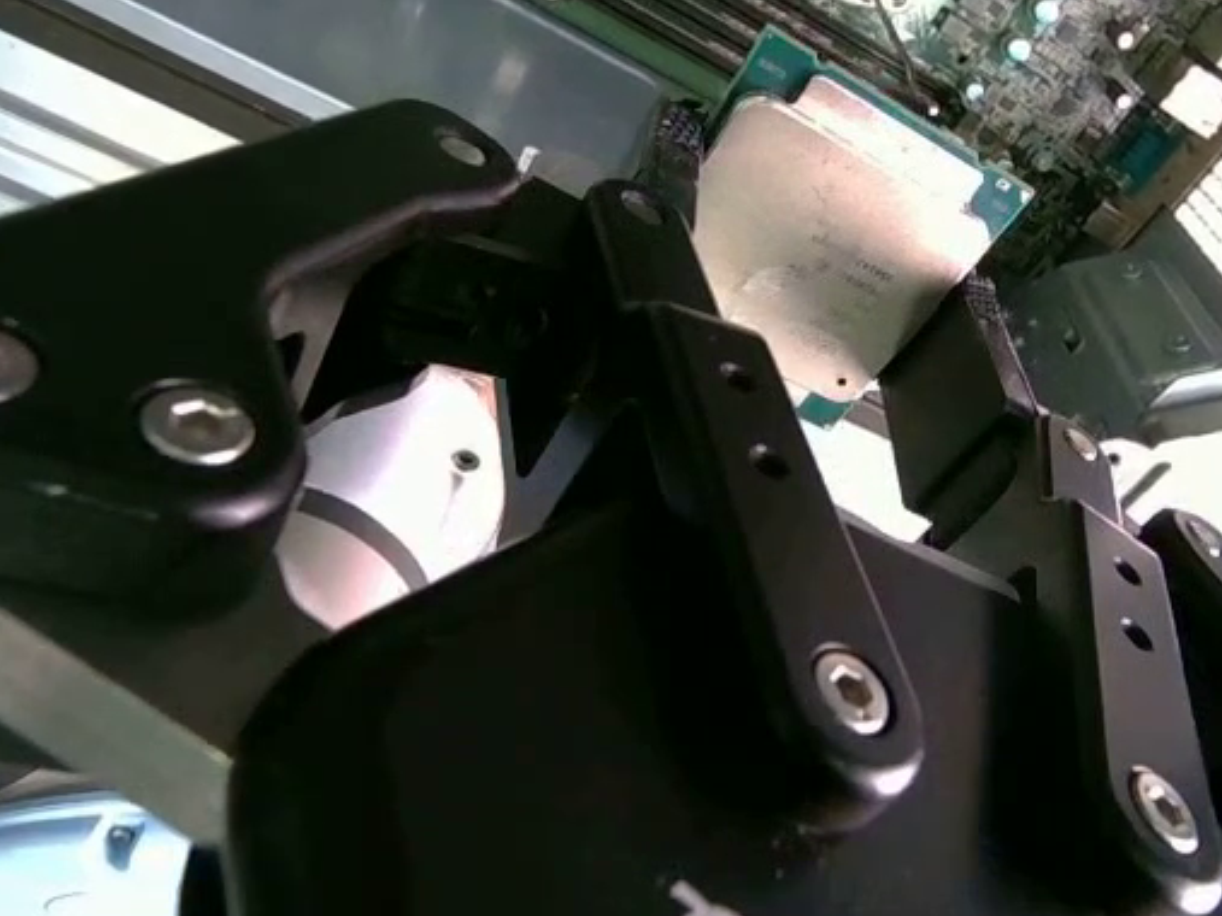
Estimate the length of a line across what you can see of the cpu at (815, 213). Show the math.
Physical size ~ 4.6 cm
Edge pixels: (720, 131), (930, 312)
Size in pixels = sqrt((930 - 720)**2 + (312 - 131)**2) = 277 px
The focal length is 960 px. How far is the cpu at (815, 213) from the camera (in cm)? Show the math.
Distance from the camera = focal length * physical size / size in pixels = 960 * 4.6 / 277 = 15.9 cm
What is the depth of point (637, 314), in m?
0.10
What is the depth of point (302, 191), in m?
0.09
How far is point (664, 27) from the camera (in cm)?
33.3
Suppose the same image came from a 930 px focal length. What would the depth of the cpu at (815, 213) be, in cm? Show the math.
Distance from the camera = focal length * physical size / size in pixels = 930 * 4.6 / 277 = 15.4 cm
